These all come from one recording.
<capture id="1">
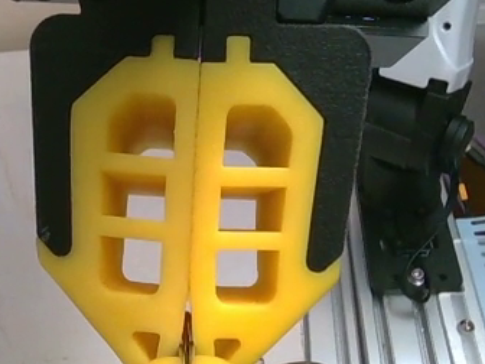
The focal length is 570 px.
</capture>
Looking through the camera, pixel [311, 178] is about 9.2 cm away.
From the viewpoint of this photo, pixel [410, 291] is 46.5 cm away.
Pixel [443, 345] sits 44.2 cm from the camera.
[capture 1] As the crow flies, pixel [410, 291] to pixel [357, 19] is 37.4 cm.
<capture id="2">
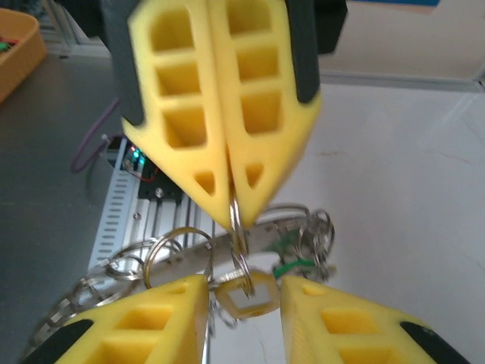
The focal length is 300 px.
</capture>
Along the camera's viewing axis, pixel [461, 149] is 58.1 cm out.
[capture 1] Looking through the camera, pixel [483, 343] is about 44.1 cm away.
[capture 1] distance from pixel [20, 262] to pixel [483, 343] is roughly 39.7 cm
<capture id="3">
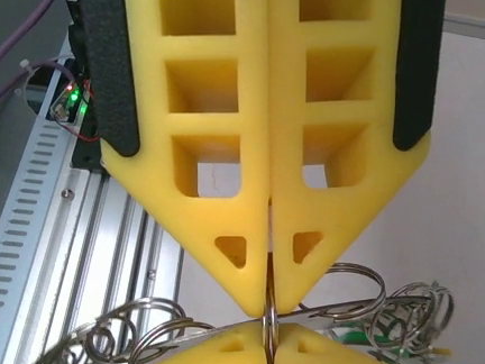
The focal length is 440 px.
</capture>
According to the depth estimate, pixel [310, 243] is 7.5 cm from the camera.
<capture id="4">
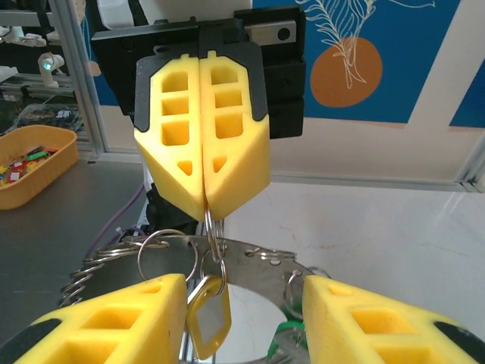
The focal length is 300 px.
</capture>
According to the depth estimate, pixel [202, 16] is 14.4 cm from the camera.
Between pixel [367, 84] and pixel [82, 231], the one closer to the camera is pixel [82, 231].
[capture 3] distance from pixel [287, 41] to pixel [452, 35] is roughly 68.1 cm
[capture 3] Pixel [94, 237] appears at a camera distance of 42.6 cm.
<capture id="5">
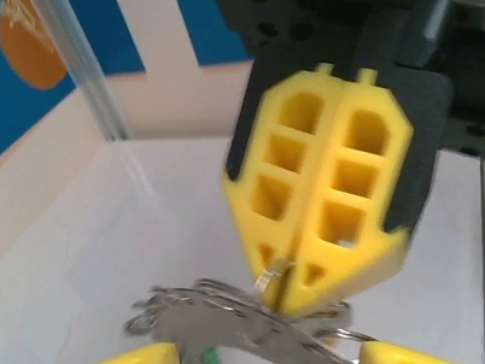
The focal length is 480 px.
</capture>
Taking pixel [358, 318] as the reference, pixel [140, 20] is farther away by 31.5 cm.
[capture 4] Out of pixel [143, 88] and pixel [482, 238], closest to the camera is pixel [143, 88].
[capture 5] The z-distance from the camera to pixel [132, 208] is 78.0 cm.
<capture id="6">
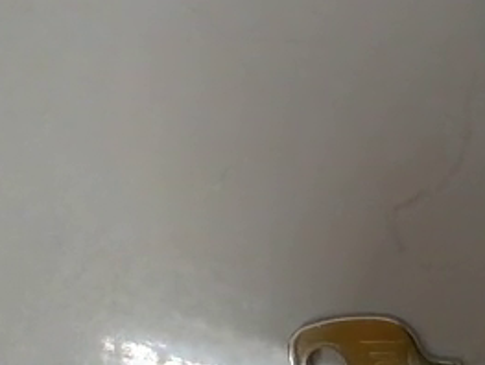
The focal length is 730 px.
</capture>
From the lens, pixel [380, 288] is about 10.0 cm away.
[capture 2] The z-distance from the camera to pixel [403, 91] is 66.4 cm.
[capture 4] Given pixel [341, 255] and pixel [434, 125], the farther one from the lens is pixel [434, 125].
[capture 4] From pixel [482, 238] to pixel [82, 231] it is 81.6 cm.
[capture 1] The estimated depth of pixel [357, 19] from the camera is 12.7 cm.
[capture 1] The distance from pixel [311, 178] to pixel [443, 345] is 39.5 cm.
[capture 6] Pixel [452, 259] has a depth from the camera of 9.5 cm.
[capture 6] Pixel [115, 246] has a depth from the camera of 11.7 cm.
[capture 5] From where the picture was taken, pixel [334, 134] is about 11.9 cm away.
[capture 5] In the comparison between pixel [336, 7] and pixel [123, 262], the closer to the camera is pixel [336, 7].
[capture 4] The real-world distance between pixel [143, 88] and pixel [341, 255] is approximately 53.1 cm.
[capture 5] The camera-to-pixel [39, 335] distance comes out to 61.4 cm.
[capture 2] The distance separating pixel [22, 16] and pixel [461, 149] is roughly 91.6 cm.
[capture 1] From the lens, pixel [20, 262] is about 52.0 cm away.
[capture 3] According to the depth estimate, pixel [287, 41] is 6.4 cm from the camera.
